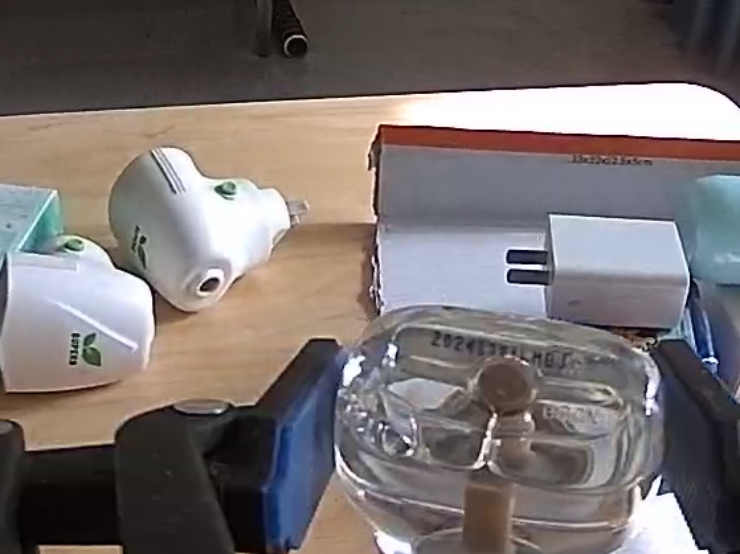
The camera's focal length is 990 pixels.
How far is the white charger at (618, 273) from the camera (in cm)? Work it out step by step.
True span ≈ 5.1 cm
Endpoints: (547, 268), (689, 278)
Span in the image = √((689 - 547)² + (278 - 268)²) = 142 px
Distance from the camera = focal length · true span / span in the image = 990 · 5.1 / 142 = 35.6 cm
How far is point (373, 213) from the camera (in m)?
0.467
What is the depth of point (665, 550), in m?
0.306
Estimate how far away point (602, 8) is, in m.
1.761
